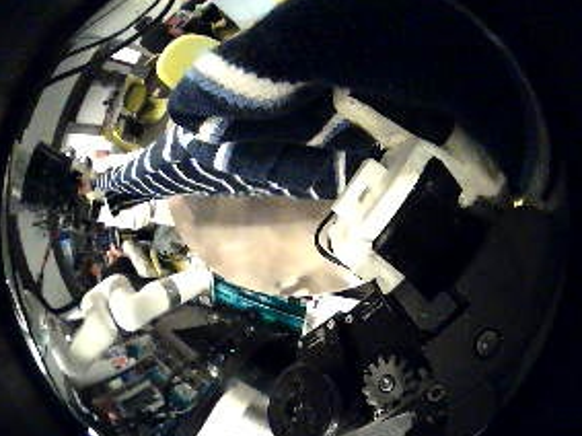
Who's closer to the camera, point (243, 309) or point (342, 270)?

Point (342, 270).

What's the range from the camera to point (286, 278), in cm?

31.3 cm.

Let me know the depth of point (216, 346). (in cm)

26.7 cm.

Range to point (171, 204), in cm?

44.8 cm.

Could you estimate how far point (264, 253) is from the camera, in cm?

32.8 cm.

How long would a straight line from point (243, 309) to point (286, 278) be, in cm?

25.4 cm.

